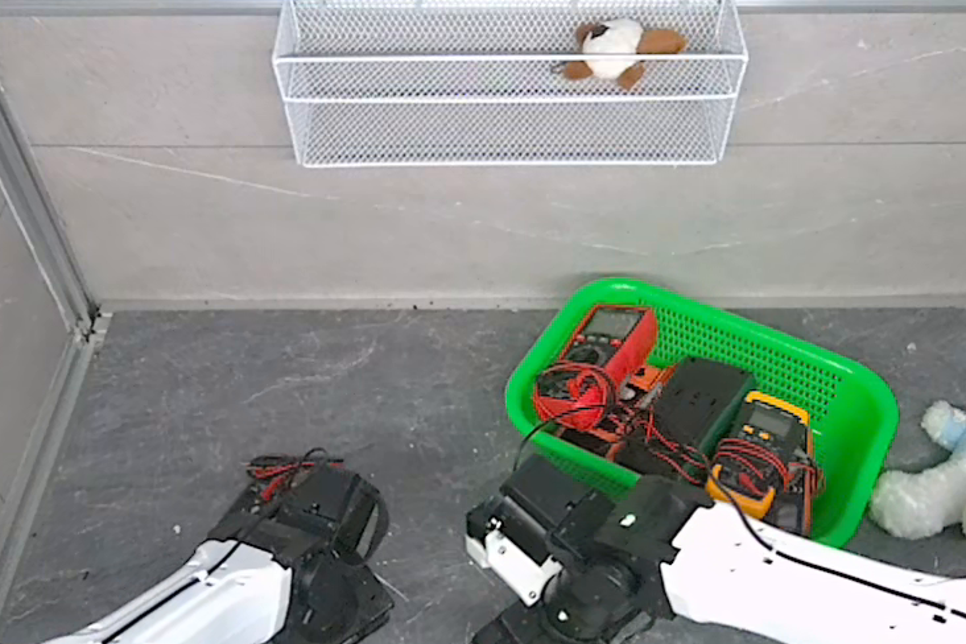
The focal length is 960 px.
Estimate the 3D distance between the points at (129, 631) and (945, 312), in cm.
108.6
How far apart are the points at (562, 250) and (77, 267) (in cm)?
61.4
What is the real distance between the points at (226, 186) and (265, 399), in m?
0.252
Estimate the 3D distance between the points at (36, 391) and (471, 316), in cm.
55.0
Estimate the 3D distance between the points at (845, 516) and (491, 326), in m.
0.487
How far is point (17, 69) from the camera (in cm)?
101.3
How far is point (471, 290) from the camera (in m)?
1.259
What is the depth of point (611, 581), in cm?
60.3
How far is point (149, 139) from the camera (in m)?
1.080
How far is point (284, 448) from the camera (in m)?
1.094
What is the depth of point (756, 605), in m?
0.555
